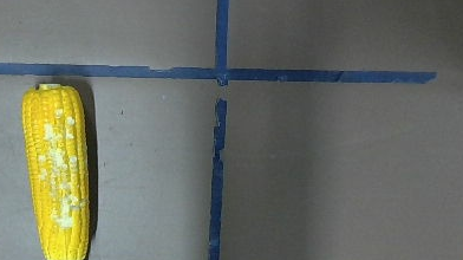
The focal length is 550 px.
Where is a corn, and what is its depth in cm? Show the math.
Position in the image: (53, 111)
Edges: (31, 190), (87, 183)
Apparent size = √((87 − 31)² + (190 − 183)²) = 56 px
True size ≈ 4.6 cm
Depth = focal length × true size / apparent size = 550 × 4.6 / 56 = 45.2 cm
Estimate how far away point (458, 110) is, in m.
0.476
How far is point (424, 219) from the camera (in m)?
0.497
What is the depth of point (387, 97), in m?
0.475
